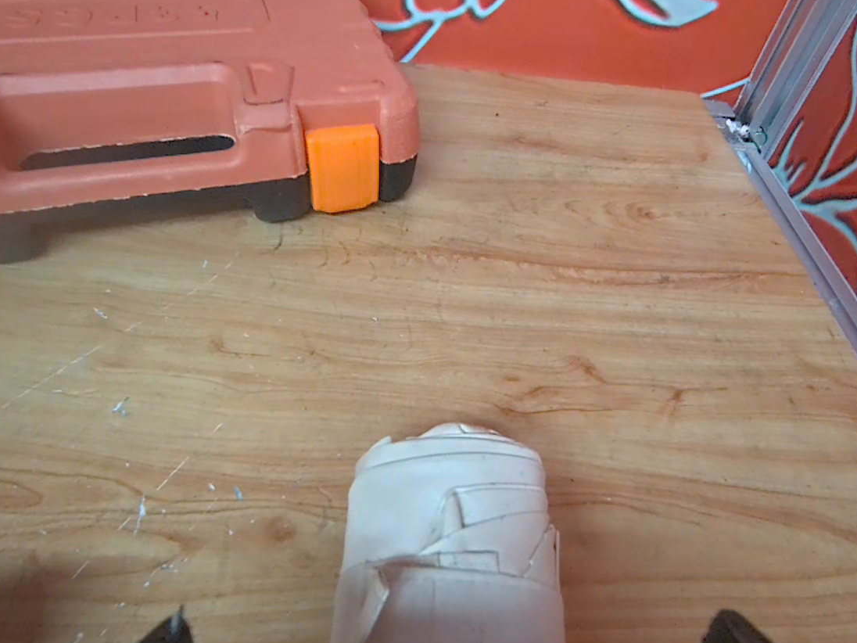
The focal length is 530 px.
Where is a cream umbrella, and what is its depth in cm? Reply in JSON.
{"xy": [443, 535], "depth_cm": 13.5}
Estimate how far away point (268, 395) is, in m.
0.21
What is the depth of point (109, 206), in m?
0.25
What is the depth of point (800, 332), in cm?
26.9
